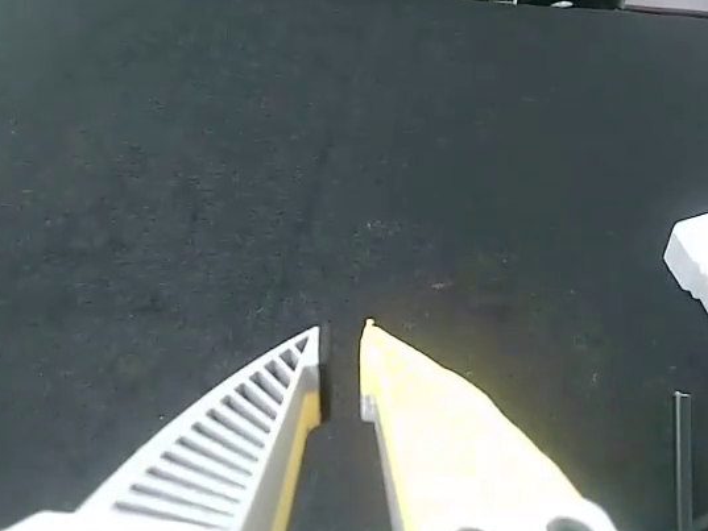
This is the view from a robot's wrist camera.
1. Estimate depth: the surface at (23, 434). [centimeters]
Maybe 21.7 cm.
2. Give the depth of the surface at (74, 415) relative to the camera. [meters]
I'd say 0.221 m.
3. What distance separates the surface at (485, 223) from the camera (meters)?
That's 0.275 m.
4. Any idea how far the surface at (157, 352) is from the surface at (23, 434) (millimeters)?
Somewhere around 52 mm.
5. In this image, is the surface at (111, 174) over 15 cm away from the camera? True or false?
True.
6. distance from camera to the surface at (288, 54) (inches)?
14.0 in.
